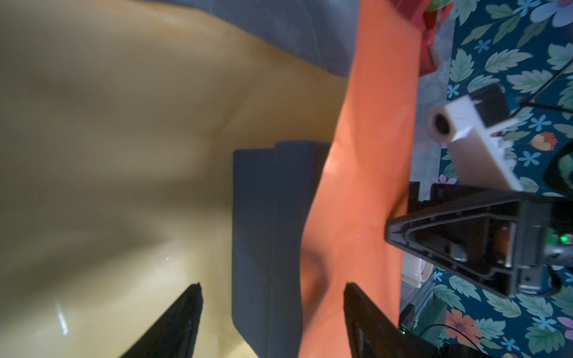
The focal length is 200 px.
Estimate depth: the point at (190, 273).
Around 0.132 m.
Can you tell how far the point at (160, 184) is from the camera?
Maybe 0.116 m.
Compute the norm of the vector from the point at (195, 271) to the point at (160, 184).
Roughly 0.059 m.
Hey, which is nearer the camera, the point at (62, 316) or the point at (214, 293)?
That would be the point at (62, 316).
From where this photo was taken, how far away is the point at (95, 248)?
0.100 m from the camera.
